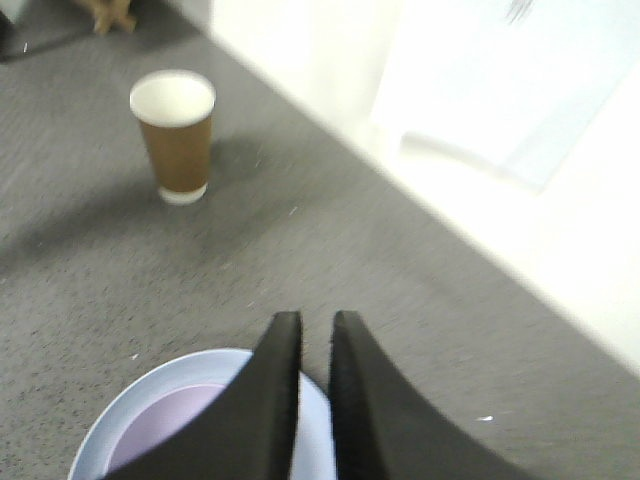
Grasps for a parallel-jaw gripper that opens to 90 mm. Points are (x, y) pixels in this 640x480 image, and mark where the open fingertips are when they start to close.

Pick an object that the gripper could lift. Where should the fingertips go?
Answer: [[133, 137], [217, 132]]

